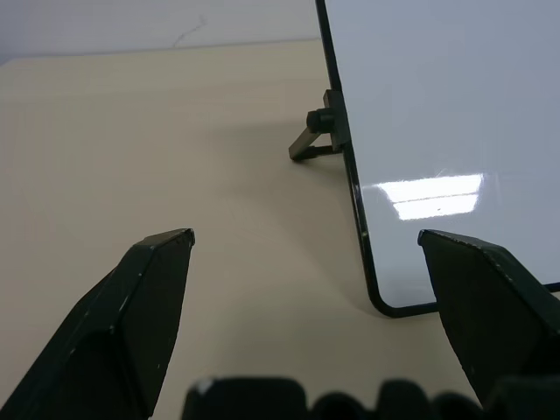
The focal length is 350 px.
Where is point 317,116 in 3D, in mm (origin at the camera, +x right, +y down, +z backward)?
(21, -53, -193)

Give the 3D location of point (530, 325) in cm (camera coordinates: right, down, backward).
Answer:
(4.5, 2.1, -6.2)

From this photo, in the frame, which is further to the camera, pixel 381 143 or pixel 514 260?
pixel 381 143

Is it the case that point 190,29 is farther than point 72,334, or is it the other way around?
point 190,29

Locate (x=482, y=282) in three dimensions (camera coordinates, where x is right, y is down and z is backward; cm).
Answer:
(4.4, 1.5, -7.4)

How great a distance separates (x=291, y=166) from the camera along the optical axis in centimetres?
28.2

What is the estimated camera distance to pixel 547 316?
0.200 feet

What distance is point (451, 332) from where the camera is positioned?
0.280ft

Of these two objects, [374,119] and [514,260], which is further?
[374,119]

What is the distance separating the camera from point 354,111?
0.193m

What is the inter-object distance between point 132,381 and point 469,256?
0.251 ft

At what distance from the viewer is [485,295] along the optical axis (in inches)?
2.86

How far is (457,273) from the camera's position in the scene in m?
0.084

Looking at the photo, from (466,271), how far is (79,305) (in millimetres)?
82

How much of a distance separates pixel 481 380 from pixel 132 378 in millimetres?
72

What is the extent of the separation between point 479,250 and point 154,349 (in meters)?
0.074

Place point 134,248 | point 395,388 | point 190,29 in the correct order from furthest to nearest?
point 190,29 > point 134,248 > point 395,388

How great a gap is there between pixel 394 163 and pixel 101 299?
0.537ft

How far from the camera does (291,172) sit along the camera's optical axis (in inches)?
10.89

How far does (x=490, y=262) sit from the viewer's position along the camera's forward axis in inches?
2.87

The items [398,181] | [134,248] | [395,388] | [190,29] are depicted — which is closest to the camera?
[395,388]

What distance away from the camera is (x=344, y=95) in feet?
0.637

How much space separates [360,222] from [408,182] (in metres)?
0.035
